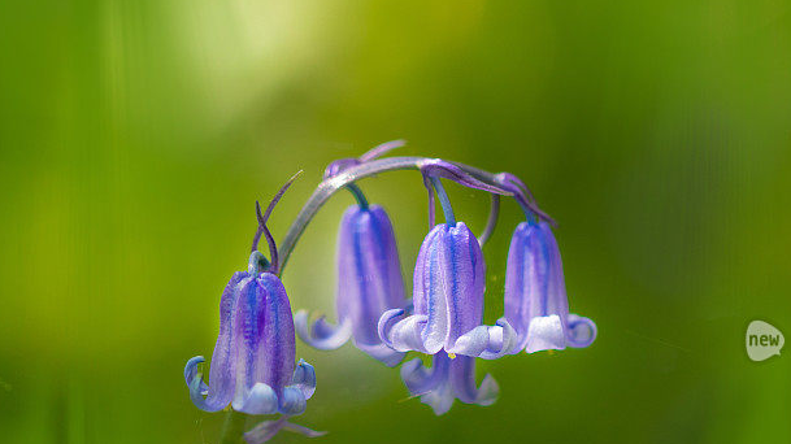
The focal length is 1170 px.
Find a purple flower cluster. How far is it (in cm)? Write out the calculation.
Location: (387, 303)
Endpoints: (188, 365), (559, 256)
Size in pixels = sqrt((559 - 188)^2 + (365 - 256)^2) = 387 px
True size ≈ 4.3 cm
Distance = focal length * true size / size in pixels = 1170 * 4.3 / 387 = 13.0 cm
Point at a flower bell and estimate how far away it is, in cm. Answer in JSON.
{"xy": [256, 349], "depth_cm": 12.5}
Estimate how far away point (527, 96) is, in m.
0.162
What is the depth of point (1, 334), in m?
0.144
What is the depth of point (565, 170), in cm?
15.9
